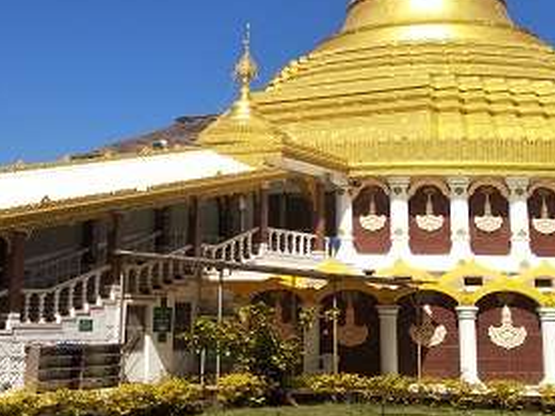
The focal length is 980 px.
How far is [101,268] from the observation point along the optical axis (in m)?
20.5

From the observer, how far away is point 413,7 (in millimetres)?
38273

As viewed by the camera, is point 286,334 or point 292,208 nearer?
point 286,334

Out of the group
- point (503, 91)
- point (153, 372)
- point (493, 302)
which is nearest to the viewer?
point (153, 372)

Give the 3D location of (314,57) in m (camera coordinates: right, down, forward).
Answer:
(1.45, -5.91, 38.21)

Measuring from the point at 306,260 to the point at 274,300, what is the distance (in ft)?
10.3

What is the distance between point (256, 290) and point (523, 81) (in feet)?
45.1

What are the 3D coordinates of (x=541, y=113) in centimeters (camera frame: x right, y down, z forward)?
(839, -303, 3165)

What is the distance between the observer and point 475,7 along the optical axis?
125 ft

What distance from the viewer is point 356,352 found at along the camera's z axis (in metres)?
26.9

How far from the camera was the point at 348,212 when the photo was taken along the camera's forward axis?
30.7 m

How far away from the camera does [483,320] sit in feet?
86.6

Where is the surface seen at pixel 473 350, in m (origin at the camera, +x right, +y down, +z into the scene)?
(5.04, 3.66, 26.09)

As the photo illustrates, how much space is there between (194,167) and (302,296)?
14.6 feet

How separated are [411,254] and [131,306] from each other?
11228mm

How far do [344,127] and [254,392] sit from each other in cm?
1335

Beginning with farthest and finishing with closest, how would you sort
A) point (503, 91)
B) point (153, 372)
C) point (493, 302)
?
point (503, 91), point (493, 302), point (153, 372)

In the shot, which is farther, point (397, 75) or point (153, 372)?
point (397, 75)

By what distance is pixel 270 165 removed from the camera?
26.9 meters

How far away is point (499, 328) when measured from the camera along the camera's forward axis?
26.3 meters

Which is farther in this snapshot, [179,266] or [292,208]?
[292,208]

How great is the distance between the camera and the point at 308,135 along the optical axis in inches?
1249

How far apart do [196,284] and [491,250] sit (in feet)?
33.8
